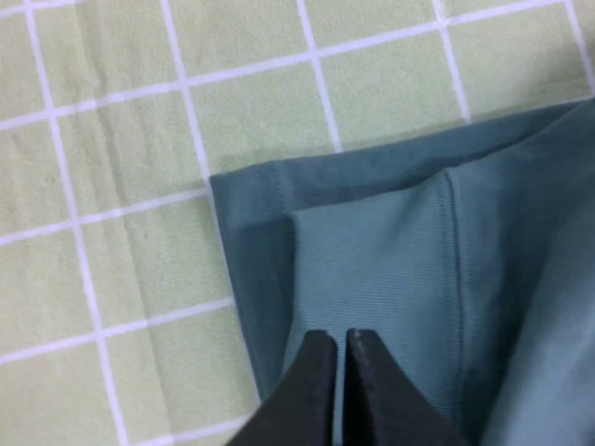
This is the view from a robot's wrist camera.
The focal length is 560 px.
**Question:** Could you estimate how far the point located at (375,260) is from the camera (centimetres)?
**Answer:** 17.8 centimeters

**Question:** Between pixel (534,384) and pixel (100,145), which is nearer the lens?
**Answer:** pixel (534,384)

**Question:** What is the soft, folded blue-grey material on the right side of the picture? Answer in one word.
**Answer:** Fabric

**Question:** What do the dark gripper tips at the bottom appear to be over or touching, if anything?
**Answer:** The blue-grey fabric

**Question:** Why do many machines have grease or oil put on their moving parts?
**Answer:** It reduces friction and wear between the parts.

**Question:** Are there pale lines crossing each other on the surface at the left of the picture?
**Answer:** Yes, they form a grid.

